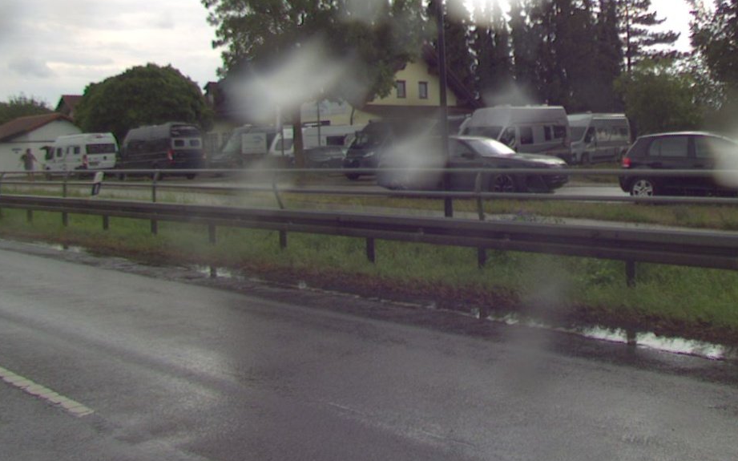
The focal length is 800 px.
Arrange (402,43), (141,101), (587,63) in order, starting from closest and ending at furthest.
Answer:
(402,43), (141,101), (587,63)

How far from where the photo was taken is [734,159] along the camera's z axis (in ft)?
47.3

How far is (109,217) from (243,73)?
19.2 metres

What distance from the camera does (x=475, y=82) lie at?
62.9 metres

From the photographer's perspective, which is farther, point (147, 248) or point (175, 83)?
point (175, 83)

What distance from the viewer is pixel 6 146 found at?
6387cm

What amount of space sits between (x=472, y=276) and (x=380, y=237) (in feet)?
4.63

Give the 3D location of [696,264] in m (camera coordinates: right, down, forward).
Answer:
(2.94, 0.31, 6.94)

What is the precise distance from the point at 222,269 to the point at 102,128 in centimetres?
4332

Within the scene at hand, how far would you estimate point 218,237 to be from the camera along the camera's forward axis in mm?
14556

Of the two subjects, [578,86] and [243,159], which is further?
[578,86]

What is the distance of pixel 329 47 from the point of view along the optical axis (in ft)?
113

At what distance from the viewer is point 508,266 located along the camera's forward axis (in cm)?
953

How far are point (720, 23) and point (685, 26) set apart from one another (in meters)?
3.02

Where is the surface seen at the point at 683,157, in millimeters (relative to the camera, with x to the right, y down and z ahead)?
(6333, -1405, 15409)

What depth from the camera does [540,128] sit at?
29.6 meters

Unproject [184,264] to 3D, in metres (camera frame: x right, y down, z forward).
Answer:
(-2.68, 0.47, 12.40)

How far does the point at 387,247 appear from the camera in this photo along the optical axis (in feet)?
39.1

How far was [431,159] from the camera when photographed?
19.8 meters

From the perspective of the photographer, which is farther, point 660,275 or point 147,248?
point 147,248

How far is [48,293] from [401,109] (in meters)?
44.1

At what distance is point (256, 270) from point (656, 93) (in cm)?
3026

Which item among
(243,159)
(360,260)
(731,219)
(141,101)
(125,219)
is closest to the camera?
(360,260)
